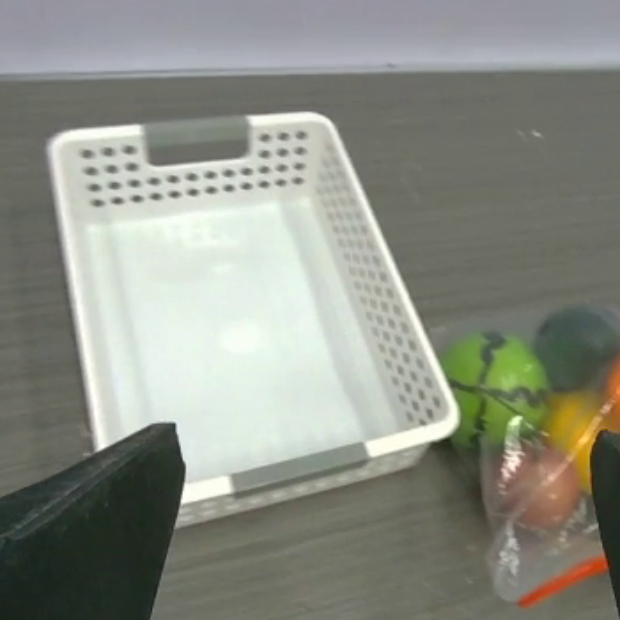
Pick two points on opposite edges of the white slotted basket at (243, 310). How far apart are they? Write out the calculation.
True span ≈ 20.7 cm
Opposite edges: (78, 340), (392, 262)
Span in pixels = √((392 - 78)² + (340 - 262)²) = 324 px
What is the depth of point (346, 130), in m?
0.67
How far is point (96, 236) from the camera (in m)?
0.54
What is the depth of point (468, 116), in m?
0.72
